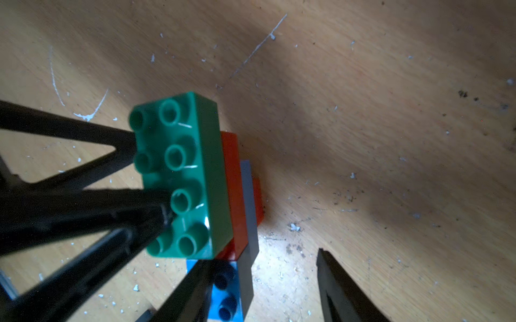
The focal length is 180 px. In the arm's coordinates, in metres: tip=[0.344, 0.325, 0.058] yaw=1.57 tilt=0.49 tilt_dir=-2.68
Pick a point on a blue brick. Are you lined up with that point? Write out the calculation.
Blue brick: at (227, 281)
Going straight down, the gripper lands at: (275, 226)
Error right in the image ≈ -0.013 m
Error up in the image ≈ -0.003 m
Image right, in the arm's axes = (cos(yaw), sin(yaw)) = (cos(1.57), sin(1.57)) = (0.001, 1.000)
Image up, in the arm's axes = (-sin(yaw), cos(yaw)) = (-1.000, 0.001)
Move = error right * image right + error up * image up = -0.013 * (0.001, 1.000) + (-0.003) * (-1.000, 0.001) = (0.003, -0.013) m
New position = tip + move = (0.344, 0.325) + (0.003, -0.013) = (0.347, 0.312) m
Length of the move = sqrt(0.003^2 + (-0.013)^2) = 0.013 m
Lined up (within 0.02 m)? 0.013 < 0.02, so yes
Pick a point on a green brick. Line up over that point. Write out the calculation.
Green brick: at (182, 172)
Going straight down, the gripper lands at: (275, 226)
Error right in the image ≈ -0.025 m
Error up in the image ≈ 0.047 m
Image right, in the arm's axes = (cos(yaw), sin(yaw)) = (cos(1.57), sin(1.57)) = (0.001, 1.000)
Image up, in the arm's axes = (-sin(yaw), cos(yaw)) = (-1.000, 0.001)
Move = error right * image right + error up * image up = -0.025 * (0.001, 1.000) + 0.047 * (-1.000, 0.001) = (-0.047, -0.025) m
New position = tip + move = (0.344, 0.325) + (-0.047, -0.025) = (0.297, 0.300) m
Length of the move = sqrt((-0.047)^2 + (-0.025)^2) = 0.053 m
Lined up already (within 0.02 m)? 0.053 >= 0.02, so no
